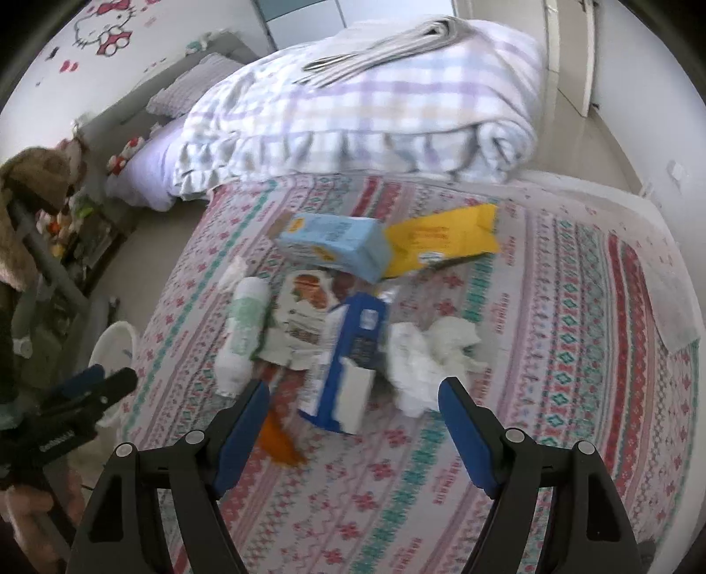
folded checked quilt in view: Yes.
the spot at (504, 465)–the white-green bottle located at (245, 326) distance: 8.4 in.
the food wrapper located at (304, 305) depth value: 9.8 in.
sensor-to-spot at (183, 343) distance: 10.7 in.
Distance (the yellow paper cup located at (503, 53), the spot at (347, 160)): Not found.
